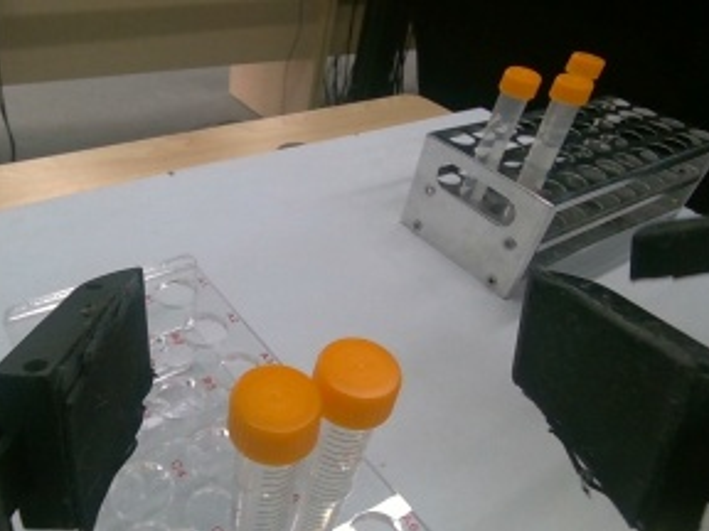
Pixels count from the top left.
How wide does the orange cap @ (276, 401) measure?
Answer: Best guess: 1.9 centimetres.
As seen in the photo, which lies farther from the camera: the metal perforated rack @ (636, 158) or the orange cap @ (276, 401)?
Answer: The metal perforated rack is further.
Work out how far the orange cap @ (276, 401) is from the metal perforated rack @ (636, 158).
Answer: Estimated: 37.2 centimetres.
